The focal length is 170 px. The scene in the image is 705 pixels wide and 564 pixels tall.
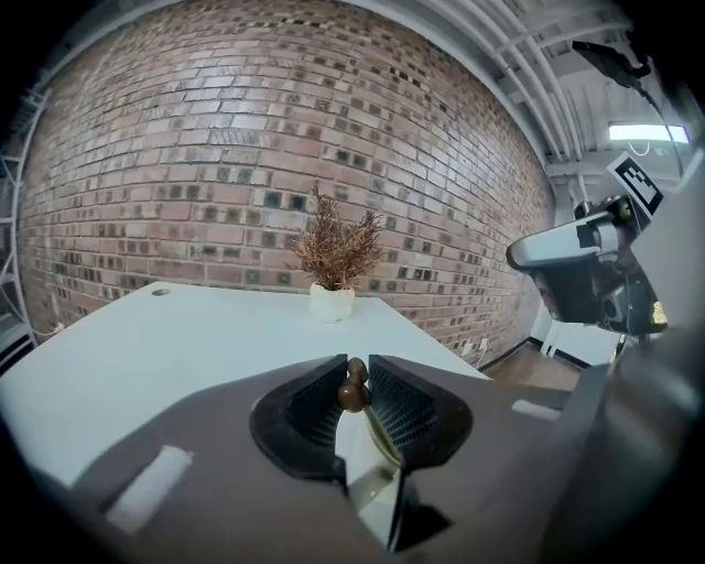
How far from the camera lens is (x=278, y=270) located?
493 mm

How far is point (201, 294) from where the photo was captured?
36.7cm

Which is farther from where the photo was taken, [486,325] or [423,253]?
[486,325]

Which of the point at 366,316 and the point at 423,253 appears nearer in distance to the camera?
the point at 366,316

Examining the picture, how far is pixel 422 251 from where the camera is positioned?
66.3 cm

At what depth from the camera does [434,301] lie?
75.3 cm

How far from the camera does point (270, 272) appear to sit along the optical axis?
486 millimetres

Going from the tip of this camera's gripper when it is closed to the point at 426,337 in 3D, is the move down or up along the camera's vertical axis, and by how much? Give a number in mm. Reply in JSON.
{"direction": "down", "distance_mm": 90}

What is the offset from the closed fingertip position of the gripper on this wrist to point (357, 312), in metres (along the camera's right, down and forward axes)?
(0.001, 0.043, 0.363)

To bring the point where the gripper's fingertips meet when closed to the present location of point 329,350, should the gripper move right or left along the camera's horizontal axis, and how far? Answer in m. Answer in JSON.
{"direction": "left", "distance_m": 0.052}

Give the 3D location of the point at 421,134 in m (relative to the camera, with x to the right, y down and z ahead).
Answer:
(0.279, -0.602, 0.536)

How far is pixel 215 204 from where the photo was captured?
38.1 centimetres

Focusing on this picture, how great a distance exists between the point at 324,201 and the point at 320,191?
3.4 centimetres

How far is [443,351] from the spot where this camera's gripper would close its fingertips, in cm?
29.8

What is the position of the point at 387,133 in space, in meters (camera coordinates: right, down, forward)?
(0.121, -0.538, 0.494)

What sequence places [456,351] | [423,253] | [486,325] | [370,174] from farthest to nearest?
[486,325]
[456,351]
[423,253]
[370,174]

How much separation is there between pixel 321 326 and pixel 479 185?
1.032 metres

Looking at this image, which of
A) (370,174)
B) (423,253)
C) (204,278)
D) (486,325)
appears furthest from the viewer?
(486,325)

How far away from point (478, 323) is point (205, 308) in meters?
1.402

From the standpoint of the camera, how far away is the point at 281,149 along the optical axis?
40.5cm

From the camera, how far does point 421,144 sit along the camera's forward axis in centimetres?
54.7

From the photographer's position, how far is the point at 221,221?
401 millimetres

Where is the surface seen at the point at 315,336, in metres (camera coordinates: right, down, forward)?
(-0.078, 0.116, 0.318)

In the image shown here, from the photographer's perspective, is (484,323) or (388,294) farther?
(484,323)

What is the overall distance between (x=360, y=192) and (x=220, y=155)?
18.15 inches

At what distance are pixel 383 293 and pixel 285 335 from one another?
42.9 cm

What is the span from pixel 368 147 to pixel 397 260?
429mm
